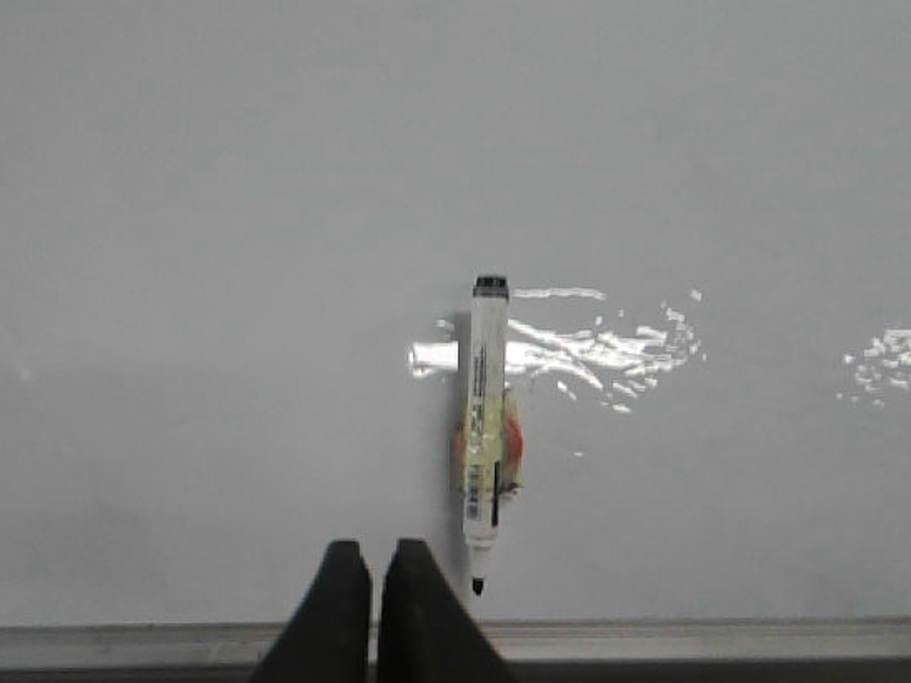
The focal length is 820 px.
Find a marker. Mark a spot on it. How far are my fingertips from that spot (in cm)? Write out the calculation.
Where the fingertips would meet: at (376, 600), depth ≈ 11.6 cm
Marker: at (483, 420), depth ≈ 34.1 cm
Forward = object depth - fingertip depth = 34.1 - 11.6 = 22.5 cm
Right of the fingertips ≈ 4.4 cm
Down from the fingertips ≈ -1.1 cm
Straight-line distance = √(forward² + right² + down²) = √(22.5² + 4.4² + (-1.1)²) = 23.0 cm
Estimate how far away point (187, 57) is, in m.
0.370
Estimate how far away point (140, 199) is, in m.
0.367
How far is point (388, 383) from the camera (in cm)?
36.7
